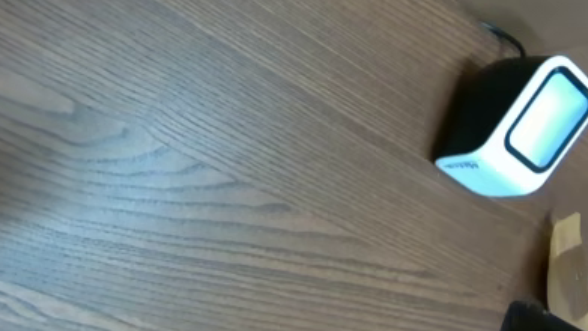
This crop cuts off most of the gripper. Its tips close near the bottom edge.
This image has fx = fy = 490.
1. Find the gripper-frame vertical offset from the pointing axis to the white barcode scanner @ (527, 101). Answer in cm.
down 6.8 centimetres
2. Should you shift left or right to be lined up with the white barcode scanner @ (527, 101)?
right
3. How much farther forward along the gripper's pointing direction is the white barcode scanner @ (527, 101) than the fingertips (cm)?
31.9 centimetres
